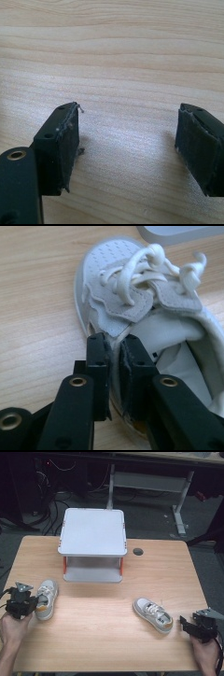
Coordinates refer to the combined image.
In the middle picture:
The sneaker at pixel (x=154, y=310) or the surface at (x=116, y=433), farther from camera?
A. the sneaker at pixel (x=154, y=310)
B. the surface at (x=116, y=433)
B
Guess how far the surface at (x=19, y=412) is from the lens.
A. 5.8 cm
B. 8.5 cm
A
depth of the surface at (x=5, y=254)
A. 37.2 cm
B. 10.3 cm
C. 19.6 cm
C
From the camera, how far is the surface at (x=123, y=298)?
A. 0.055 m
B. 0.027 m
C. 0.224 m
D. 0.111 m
D
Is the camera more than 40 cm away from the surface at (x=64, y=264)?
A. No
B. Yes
A
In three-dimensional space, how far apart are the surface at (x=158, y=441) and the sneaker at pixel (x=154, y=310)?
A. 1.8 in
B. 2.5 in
B
